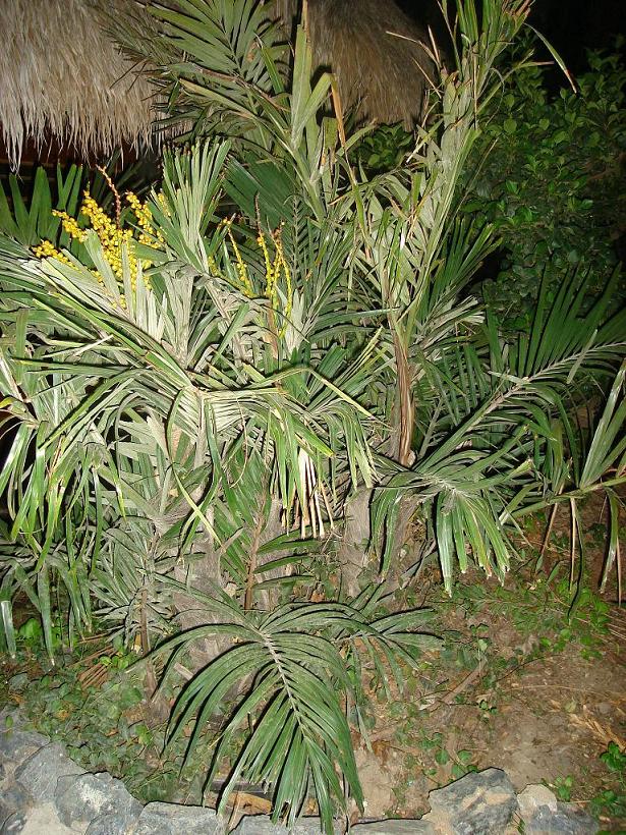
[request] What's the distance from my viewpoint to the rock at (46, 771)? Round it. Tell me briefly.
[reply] Close to 7 feet.
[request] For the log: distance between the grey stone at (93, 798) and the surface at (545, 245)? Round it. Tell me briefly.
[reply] Somewhere around 7 feet.
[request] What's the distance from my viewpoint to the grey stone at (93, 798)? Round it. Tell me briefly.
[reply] About 7 feet.
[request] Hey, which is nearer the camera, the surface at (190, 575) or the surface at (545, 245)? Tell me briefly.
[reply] The surface at (190, 575) sits closer.
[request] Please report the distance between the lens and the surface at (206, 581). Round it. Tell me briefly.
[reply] The depth is 7 feet.
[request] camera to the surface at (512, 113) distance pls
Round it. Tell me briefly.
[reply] Its depth is about 8 feet.
